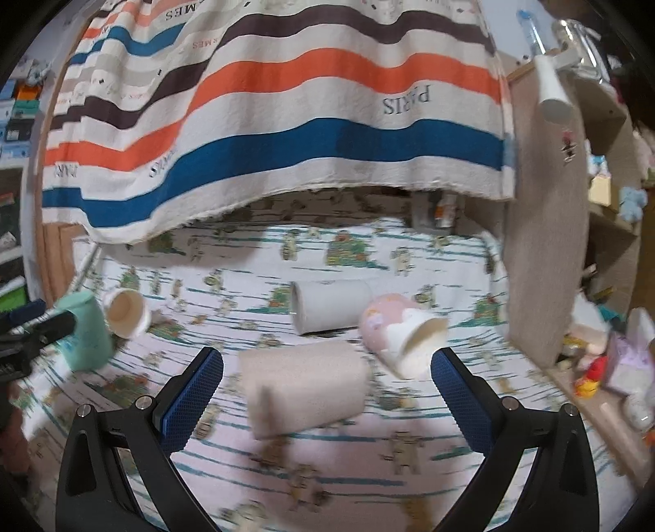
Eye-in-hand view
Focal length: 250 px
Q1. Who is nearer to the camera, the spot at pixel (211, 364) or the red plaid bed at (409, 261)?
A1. There isn't a red plaid bed in this view.

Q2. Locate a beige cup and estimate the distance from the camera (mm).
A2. (305, 389), 175 mm

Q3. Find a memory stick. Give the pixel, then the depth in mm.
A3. I can't see the memory stick here.

